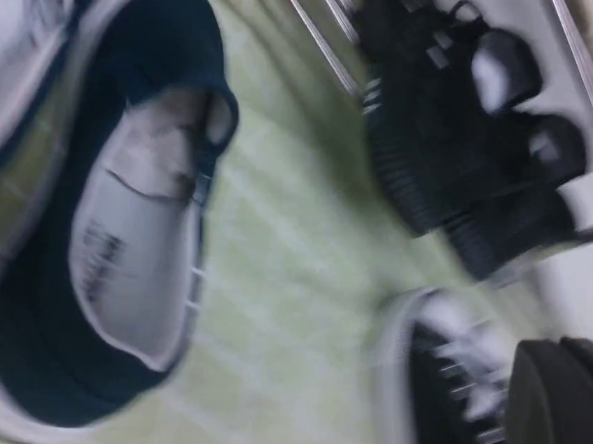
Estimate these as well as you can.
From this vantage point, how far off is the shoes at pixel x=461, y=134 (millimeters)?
465mm
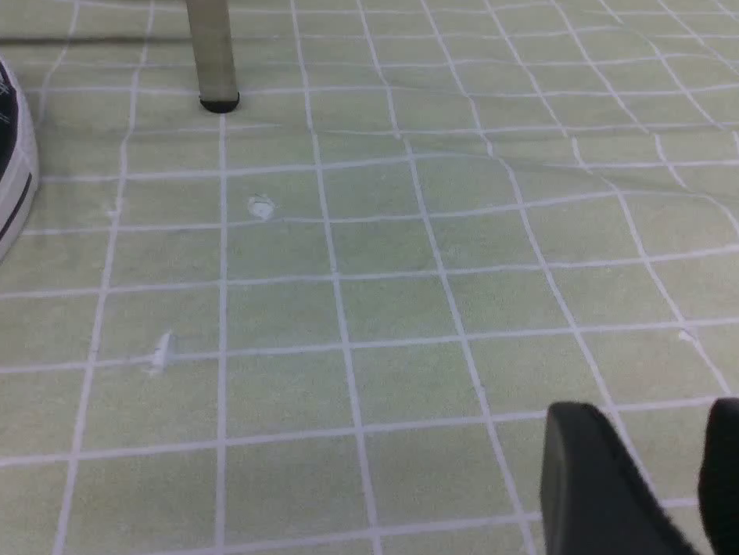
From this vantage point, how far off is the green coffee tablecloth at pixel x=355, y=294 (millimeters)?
301mm
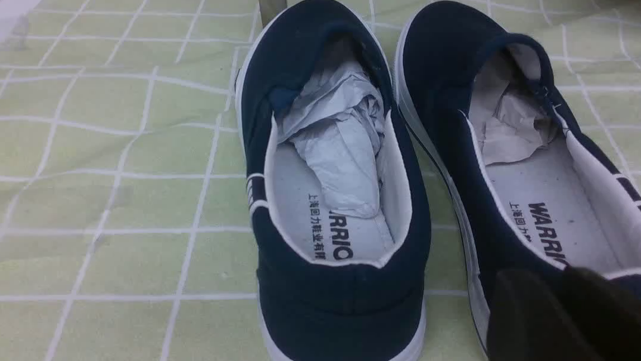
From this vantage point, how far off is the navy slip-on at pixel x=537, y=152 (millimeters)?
291mm
